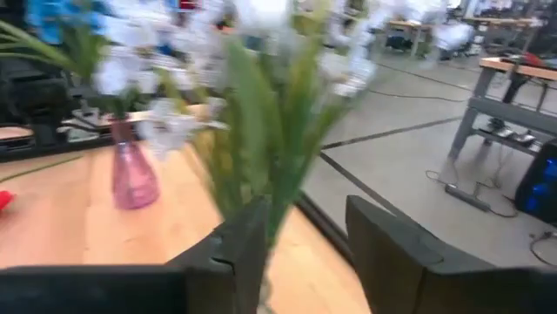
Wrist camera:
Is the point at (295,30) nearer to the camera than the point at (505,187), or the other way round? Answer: point at (295,30)
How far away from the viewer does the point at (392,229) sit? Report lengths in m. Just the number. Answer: 0.076
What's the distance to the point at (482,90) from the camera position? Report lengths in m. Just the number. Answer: 2.153
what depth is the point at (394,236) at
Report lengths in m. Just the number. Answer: 0.072
